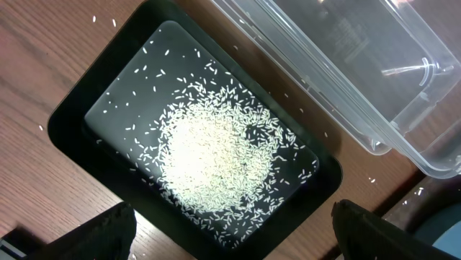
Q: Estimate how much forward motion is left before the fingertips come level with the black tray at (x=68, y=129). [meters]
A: 0.16
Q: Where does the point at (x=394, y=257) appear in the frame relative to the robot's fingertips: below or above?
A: below
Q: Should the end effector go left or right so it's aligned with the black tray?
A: left
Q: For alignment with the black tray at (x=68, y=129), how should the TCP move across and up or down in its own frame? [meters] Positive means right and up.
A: -0.18, -0.04
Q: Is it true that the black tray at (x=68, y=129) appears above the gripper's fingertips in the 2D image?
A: yes
